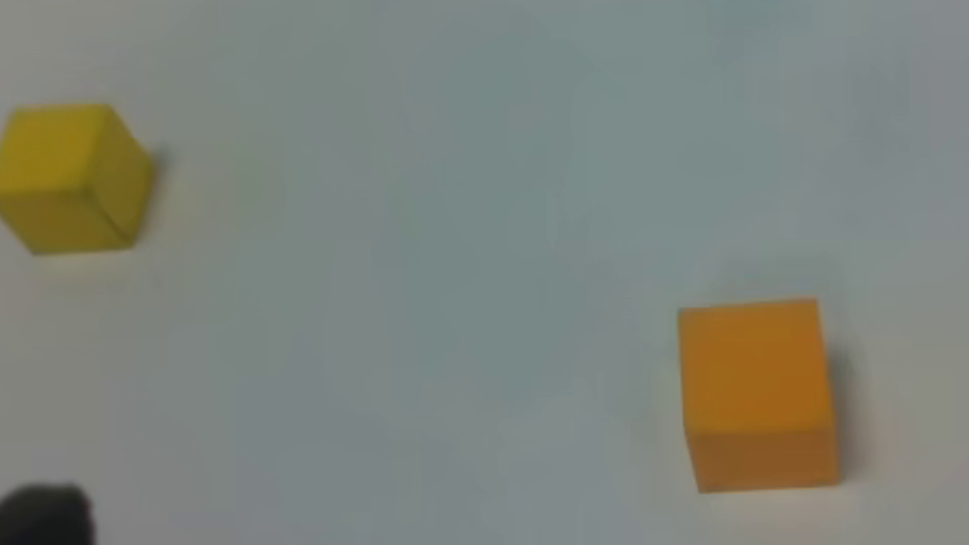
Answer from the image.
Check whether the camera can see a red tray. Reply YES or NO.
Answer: NO.
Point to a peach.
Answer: Not in view.
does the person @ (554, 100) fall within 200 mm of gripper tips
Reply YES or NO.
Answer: Person not visible.
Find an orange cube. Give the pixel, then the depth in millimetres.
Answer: (753, 393), 353 mm
